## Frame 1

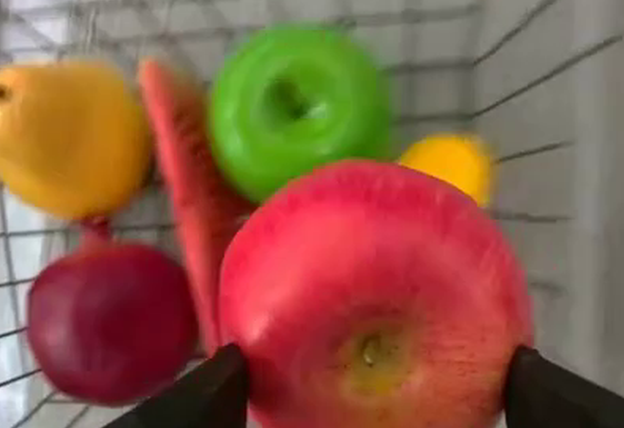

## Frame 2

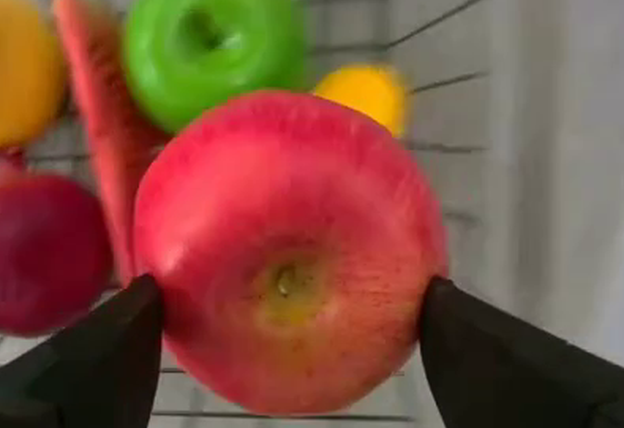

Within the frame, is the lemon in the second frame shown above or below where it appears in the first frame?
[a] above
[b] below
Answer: [a] above
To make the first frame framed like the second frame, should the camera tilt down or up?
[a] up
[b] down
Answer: [b] down
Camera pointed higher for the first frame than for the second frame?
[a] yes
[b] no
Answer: [a] yes
